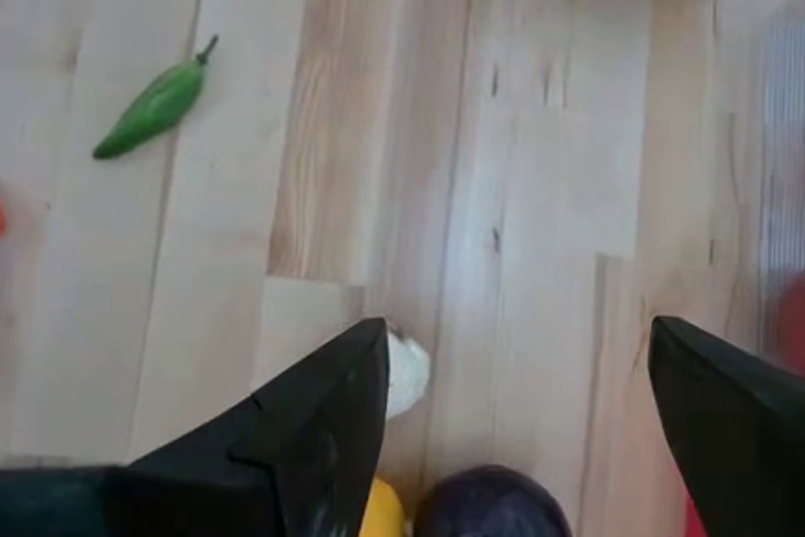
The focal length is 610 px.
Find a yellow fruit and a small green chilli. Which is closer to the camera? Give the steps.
Yellow fruit: at (380, 536), depth ≈ 22.2 cm
Small green chilli: at (158, 108), depth ≈ 24.6 cm
Compare the depths: 22.2 < 24.6
Answer: yellow fruit
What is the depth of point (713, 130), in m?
0.32
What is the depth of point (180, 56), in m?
0.26
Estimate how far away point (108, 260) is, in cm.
24.4
